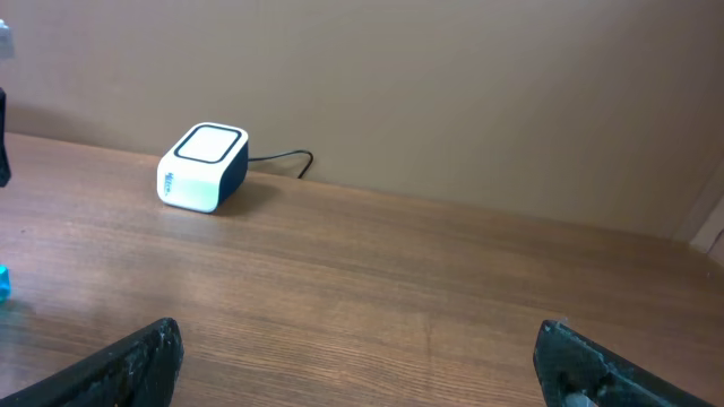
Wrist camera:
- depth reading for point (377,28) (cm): 53.8
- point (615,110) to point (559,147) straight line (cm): 9.4
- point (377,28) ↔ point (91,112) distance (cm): 50.8
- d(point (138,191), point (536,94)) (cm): 60.7
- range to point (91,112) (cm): 62.8
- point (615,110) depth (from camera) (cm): 56.1
